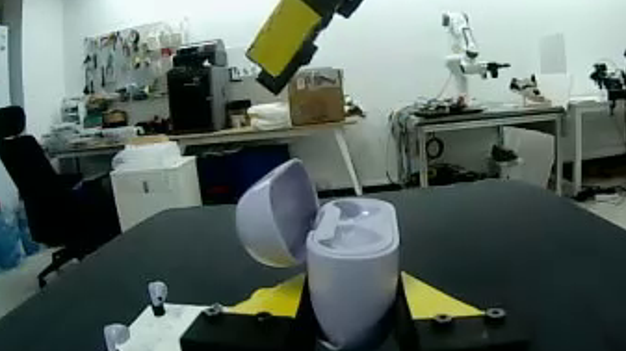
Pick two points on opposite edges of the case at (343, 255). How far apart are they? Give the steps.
Physical size: about 5.1 cm
Edges: (272, 173), (389, 308)
Size in the image = sqrt((389 - 272)^2 + (308 - 173)^2) = 179 px
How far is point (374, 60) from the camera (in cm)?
308.8
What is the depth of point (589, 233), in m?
0.398
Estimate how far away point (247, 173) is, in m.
2.725
